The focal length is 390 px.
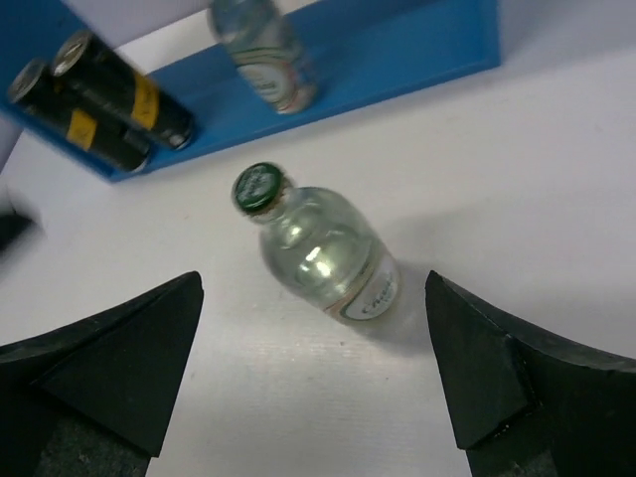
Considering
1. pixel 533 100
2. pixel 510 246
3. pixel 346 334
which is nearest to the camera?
pixel 510 246

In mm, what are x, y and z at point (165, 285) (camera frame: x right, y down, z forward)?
(-52, 16, 126)

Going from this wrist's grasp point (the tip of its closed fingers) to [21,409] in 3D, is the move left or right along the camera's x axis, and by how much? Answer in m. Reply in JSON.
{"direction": "left", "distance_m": 0.044}

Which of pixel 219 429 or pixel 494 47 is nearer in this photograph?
pixel 219 429

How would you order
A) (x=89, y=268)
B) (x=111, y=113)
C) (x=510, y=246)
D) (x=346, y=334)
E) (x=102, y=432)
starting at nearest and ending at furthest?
(x=102, y=432) < (x=510, y=246) < (x=346, y=334) < (x=111, y=113) < (x=89, y=268)

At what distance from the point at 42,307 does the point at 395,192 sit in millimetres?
459

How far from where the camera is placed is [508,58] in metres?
0.360

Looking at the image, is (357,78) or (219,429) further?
(357,78)

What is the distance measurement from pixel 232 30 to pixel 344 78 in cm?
13.3

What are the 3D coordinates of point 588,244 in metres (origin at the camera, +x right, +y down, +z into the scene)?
(0.181, 0.006, 0.267)

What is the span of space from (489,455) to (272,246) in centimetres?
14.6

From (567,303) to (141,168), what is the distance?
1.606 feet

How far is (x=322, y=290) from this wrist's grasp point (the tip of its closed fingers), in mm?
76

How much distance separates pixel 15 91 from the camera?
1.309ft

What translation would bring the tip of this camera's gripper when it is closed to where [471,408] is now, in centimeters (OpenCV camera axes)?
(4.3, 2.7, -4.8)

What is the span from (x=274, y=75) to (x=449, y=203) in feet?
0.678

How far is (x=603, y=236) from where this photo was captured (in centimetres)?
26.6

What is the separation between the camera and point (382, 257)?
0.249 meters

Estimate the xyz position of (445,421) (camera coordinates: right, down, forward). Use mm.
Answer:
(79, 123, 257)

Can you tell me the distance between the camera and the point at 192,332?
0.140 m

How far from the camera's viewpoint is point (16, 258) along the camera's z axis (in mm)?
560

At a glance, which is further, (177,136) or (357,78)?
(177,136)

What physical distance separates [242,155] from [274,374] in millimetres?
250

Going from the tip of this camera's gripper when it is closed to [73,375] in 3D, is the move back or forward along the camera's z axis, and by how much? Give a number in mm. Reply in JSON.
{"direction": "back", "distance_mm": 74}

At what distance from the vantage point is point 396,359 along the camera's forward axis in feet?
0.943

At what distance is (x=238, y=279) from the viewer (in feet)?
1.240

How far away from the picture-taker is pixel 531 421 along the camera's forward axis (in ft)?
0.237
